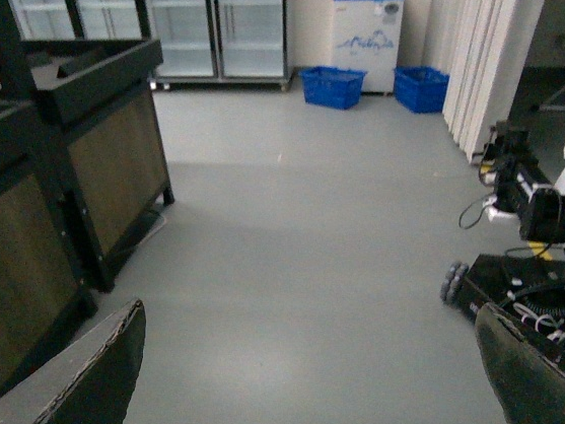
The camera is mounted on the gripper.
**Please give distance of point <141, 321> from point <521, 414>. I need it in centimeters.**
8.7 centimeters

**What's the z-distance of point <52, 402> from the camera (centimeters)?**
6.4 centimeters

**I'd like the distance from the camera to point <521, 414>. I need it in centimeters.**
8.3 centimeters

